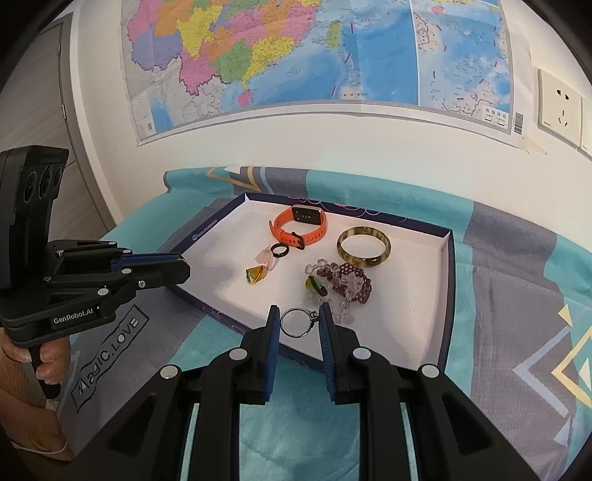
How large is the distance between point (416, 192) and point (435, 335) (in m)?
0.196

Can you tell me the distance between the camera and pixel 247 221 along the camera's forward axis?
323 millimetres

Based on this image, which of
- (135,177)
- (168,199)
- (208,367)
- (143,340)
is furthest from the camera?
(135,177)

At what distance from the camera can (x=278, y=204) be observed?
320 millimetres

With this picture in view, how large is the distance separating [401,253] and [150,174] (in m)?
0.784

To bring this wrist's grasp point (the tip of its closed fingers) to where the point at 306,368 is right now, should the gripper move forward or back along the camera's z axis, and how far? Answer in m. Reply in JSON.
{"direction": "forward", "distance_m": 0.032}

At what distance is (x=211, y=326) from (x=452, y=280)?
23.0 centimetres

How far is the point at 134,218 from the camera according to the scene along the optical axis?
0.417m

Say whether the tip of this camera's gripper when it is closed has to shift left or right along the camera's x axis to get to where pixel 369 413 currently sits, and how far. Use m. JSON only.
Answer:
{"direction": "right", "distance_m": 0.019}

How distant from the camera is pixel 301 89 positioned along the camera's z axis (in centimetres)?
26.9

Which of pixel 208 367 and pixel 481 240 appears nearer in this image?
pixel 208 367

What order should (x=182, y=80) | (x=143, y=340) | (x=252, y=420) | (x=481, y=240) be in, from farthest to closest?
(x=182, y=80) → (x=481, y=240) → (x=143, y=340) → (x=252, y=420)

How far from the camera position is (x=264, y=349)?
8.3 centimetres

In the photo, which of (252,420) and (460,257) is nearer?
(252,420)

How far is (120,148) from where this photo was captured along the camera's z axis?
0.638 metres

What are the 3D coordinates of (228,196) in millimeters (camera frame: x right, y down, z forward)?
(-137, -118, 424)

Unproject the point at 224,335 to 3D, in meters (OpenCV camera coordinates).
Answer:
(-0.068, 0.073, 0.192)

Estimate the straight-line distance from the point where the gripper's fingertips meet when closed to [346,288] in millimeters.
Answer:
82

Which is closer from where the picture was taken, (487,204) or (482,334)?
(482,334)

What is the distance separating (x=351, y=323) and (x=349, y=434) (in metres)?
0.094

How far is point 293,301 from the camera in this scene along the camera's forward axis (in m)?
0.211

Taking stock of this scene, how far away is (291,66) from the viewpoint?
0.247 meters

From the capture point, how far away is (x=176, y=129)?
435mm

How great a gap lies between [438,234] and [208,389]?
26.0 centimetres

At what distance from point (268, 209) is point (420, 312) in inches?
9.71

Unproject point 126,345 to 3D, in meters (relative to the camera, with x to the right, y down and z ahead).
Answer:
(-0.189, 0.098, 0.184)

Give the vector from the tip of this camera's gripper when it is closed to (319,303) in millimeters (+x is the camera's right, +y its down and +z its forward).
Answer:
(19, 7, 75)
